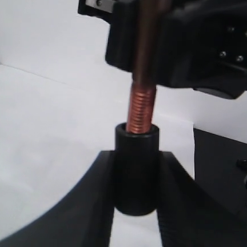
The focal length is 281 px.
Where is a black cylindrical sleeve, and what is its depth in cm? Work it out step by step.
Position in the image: (137, 167)
Edges: (134, 215), (137, 134)
Size in pixels = sqrt((137 - 134)^2 + (215 - 134)^2) = 81 px
Physical size: about 3.2 cm
Depth = focal length * physical size / size in pixels = 281 * 3.2 / 81 = 11.1 cm
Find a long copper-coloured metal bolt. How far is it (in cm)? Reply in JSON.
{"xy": [143, 101], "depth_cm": 10.3}
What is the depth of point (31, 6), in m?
0.660
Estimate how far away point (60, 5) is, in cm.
64.7
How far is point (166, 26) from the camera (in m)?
0.094
